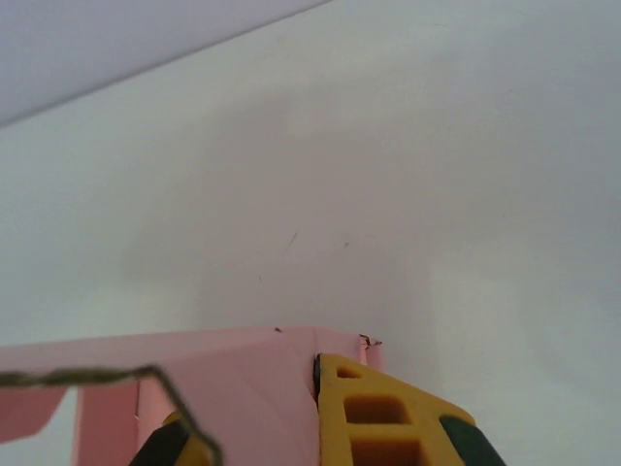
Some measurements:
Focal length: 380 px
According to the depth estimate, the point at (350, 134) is 286 mm from the camera.
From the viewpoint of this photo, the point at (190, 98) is 364 mm away.
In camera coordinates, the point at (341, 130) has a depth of 291 mm.
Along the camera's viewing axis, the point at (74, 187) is 380 mm out.
